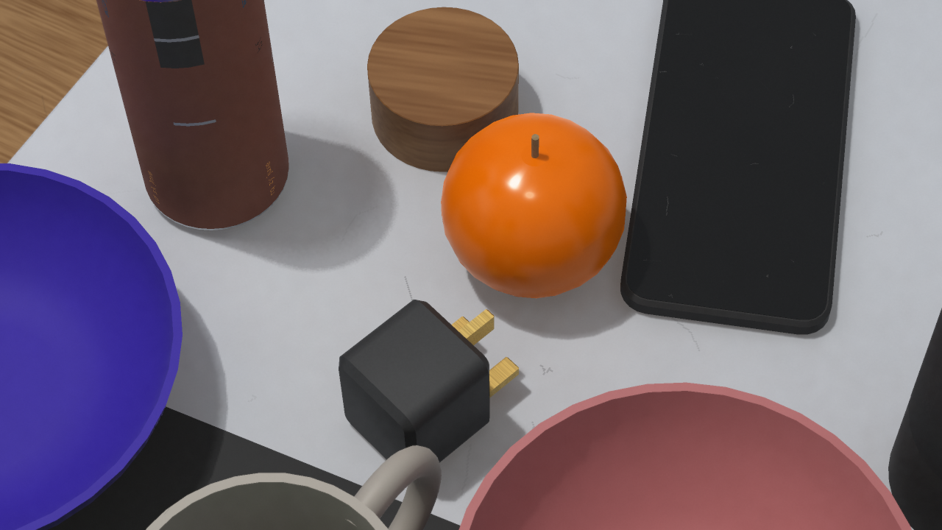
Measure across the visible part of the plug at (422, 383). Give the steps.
Physical span ~ 5.6 cm
Edge pixels: (360, 432), (493, 328)
Span in the image = sqrt((493 - 360)**2 + (432 - 328)**2) = 169 px
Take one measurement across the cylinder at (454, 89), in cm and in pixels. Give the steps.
Physical span ~ 5.4 cm
Edge pixels: (369, 89), (518, 89)
Span in the image = 518 - 369 = 149 px
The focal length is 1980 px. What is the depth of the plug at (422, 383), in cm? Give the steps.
Depth = focal length * physical span / span in the image = 1980 * 5.6 / 169 = 65.6 cm
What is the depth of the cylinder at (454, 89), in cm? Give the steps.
Depth = focal length * physical span / span in the image = 1980 * 5.4 / 149 = 71.8 cm
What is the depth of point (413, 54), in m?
0.722
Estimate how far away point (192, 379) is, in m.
0.682
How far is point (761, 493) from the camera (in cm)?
63.0
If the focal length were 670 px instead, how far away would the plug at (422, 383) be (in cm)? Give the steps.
Depth = focal length * physical span / span in the image = 670 * 5.6 / 169 = 22.2 cm
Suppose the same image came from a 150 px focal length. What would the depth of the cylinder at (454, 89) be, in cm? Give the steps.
Depth = focal length * physical span / span in the image = 150 * 5.4 / 149 = 5.4 cm
